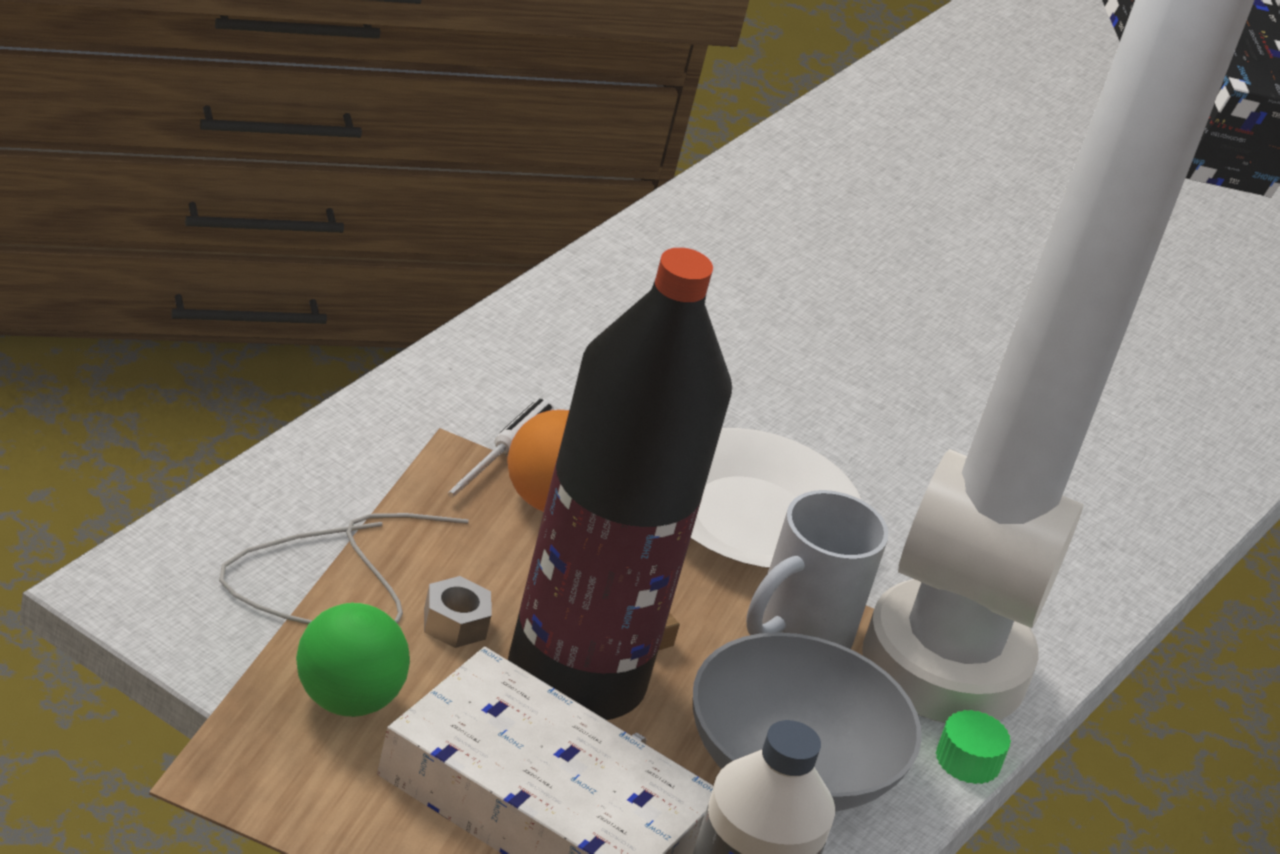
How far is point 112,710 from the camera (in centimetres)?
303.6

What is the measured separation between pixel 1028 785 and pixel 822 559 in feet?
4.293

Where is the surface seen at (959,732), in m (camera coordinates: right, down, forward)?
(0.196, 0.187, 1.974)

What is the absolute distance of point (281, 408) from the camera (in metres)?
3.449

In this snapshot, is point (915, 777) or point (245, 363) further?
point (245, 363)

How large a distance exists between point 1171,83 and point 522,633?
0.503 metres

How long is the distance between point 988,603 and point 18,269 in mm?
1685

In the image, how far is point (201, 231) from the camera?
340.4cm

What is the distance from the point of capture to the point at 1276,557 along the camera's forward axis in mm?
3614

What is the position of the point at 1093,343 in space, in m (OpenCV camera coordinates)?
(0.266, -0.049, 1.888)

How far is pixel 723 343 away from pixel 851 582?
0.343 metres

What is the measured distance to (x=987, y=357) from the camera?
2342mm

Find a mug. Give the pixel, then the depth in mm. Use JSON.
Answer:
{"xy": [821, 569], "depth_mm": 1980}

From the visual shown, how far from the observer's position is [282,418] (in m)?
3.436

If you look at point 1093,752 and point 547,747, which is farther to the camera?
point 1093,752

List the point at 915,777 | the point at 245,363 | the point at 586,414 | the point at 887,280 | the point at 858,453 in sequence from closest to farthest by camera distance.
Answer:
the point at 586,414
the point at 915,777
the point at 858,453
the point at 887,280
the point at 245,363

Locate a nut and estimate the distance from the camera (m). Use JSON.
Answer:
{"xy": [456, 622], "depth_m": 1.958}

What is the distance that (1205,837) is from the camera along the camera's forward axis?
3.219m

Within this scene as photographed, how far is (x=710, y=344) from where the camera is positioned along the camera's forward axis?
1.811 metres
